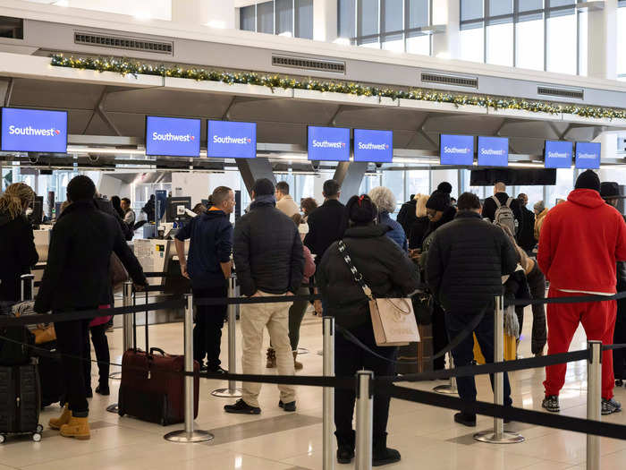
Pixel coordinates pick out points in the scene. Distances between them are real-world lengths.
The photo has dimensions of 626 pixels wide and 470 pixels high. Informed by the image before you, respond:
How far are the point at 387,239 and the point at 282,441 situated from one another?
59.3 inches

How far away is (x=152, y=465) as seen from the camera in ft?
16.0

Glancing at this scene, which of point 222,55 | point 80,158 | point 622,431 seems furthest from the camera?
point 80,158

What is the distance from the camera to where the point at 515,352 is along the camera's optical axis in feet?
21.6

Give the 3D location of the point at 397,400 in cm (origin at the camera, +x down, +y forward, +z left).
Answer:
(127, 666, -65)

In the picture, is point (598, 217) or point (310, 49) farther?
point (310, 49)

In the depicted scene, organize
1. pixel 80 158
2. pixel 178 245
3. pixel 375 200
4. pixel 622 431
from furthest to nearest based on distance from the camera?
pixel 80 158 > pixel 178 245 > pixel 375 200 > pixel 622 431

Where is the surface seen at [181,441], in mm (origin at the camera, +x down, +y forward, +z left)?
(1289, 5402, 823)

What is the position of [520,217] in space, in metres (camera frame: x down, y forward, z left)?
(-0.24, 11.58, -2.78)

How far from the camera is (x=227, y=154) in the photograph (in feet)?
39.0

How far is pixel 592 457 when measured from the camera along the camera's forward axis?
406cm

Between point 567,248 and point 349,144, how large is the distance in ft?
24.7

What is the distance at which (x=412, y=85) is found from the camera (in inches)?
546

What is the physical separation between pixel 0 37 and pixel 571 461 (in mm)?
7985

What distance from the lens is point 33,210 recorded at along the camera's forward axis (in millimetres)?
13312

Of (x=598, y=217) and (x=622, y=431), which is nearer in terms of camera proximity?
(x=622, y=431)

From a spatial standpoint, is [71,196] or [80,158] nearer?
[71,196]

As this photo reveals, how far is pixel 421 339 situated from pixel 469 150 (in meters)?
8.43

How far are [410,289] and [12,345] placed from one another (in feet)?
8.29

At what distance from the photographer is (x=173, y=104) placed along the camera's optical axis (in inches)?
498

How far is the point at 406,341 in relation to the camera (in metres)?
4.74

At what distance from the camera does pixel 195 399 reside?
579 centimetres

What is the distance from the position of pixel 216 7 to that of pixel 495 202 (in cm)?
774
